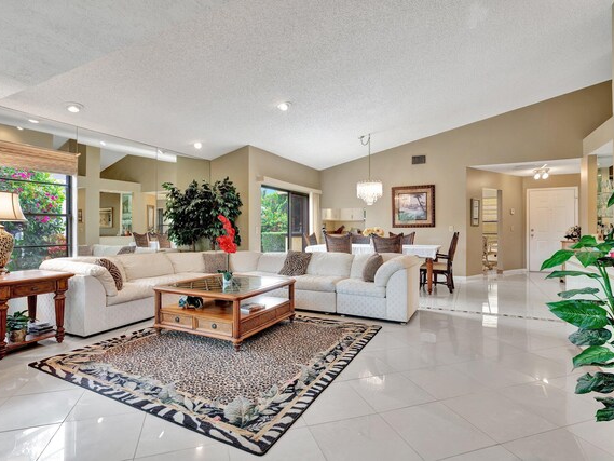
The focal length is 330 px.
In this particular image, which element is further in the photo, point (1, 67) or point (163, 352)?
point (163, 352)

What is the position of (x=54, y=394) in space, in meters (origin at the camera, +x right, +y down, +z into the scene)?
(-1.77, 1.15, 2.29)

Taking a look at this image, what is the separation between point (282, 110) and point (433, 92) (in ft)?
7.69

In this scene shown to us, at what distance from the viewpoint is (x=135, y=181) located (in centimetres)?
525

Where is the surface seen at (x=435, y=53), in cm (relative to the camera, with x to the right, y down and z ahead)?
(154, -213, 405)

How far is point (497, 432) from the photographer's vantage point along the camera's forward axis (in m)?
1.96

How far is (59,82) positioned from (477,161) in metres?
7.38

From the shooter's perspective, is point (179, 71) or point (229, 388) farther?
point (179, 71)

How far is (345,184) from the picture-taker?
346 inches

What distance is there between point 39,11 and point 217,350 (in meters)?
2.80

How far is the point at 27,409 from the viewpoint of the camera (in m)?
2.10

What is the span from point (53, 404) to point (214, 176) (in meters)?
4.80

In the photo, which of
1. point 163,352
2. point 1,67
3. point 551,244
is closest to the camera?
point 1,67

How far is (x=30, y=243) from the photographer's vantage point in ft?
13.2

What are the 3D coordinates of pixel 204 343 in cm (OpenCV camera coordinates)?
(-104, 114, 334)

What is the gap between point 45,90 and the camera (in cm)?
344

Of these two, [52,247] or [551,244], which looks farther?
[551,244]

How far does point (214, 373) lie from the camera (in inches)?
105

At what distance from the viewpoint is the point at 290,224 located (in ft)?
26.3

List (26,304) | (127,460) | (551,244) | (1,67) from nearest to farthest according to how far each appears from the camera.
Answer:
(127,460) < (1,67) < (26,304) < (551,244)

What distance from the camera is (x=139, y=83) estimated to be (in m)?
3.58

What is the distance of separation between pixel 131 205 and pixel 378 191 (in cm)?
442

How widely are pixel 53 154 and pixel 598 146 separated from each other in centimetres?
825
